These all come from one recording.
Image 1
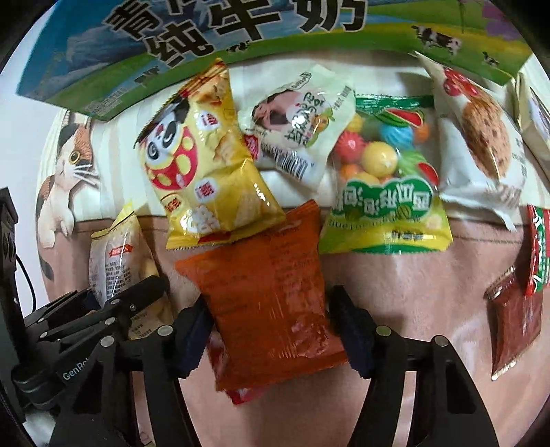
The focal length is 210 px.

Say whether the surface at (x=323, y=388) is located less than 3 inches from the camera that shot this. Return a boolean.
false
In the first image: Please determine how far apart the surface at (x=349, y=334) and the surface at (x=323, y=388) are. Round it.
3 inches
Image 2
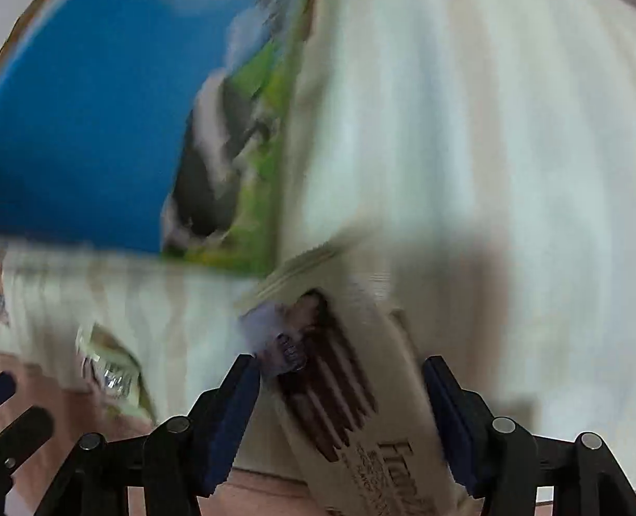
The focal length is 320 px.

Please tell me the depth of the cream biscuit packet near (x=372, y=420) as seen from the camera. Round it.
3 inches
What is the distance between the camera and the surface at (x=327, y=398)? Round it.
4 inches
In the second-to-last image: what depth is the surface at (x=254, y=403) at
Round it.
5 inches
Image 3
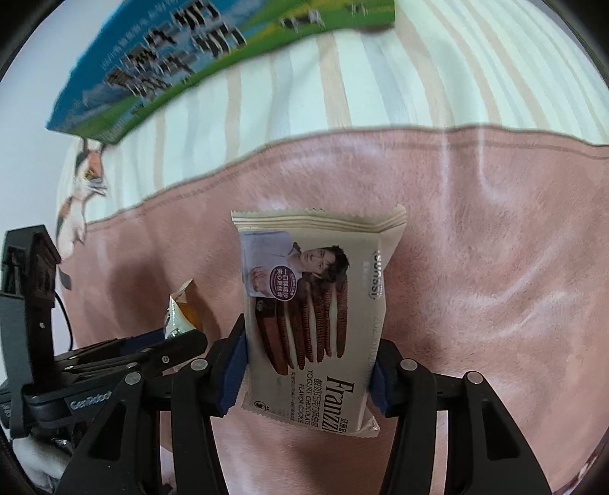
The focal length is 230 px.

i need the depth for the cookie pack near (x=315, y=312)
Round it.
3 inches
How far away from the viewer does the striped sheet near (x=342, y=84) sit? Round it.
6 inches
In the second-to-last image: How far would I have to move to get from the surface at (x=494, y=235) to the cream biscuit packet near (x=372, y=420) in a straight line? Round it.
3 inches
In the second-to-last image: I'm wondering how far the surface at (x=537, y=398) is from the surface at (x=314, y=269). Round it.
4 inches
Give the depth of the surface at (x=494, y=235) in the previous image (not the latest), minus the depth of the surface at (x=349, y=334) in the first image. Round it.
1 inch
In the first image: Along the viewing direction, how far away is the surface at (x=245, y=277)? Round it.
4 inches
